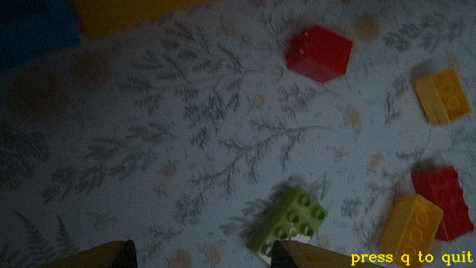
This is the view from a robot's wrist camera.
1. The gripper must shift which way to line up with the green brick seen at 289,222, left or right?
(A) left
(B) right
(B)
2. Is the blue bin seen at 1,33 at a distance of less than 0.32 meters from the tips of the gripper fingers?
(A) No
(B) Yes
(B)
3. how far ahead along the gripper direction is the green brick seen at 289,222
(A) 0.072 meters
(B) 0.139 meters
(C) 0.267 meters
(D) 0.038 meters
(B)
